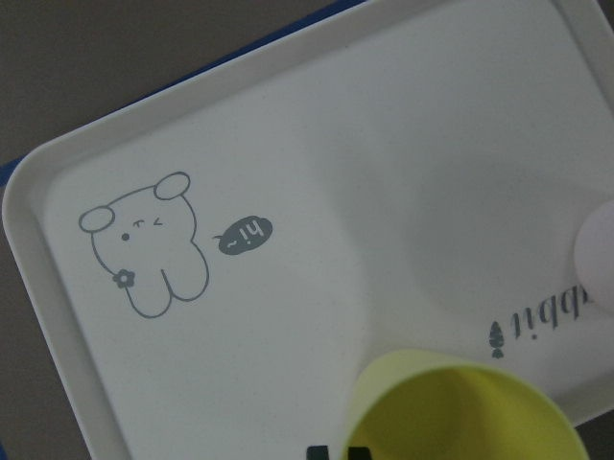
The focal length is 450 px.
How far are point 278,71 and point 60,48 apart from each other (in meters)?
0.116

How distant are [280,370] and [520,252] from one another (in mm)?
130

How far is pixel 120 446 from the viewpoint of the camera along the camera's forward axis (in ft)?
0.701

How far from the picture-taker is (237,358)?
0.217 meters

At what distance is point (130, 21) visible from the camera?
0.235 metres

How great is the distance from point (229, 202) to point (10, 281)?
0.118 meters

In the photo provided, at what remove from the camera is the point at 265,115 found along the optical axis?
22.7 centimetres

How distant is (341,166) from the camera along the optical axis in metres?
0.224

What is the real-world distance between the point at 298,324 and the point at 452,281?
7.8 cm

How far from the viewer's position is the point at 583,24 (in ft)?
0.733

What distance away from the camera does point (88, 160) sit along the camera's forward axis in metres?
0.226

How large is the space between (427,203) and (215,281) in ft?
0.367

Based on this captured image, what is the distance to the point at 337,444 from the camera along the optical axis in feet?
0.695

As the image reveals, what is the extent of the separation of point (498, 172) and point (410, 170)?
1.72 inches

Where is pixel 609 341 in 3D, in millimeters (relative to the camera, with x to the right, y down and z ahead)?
(145, 53, 213)

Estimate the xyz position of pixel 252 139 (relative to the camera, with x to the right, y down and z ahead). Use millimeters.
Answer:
(-28, -47, 226)

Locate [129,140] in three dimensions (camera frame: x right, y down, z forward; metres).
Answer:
(-0.090, -0.047, 0.227)

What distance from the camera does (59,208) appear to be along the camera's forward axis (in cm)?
22.5
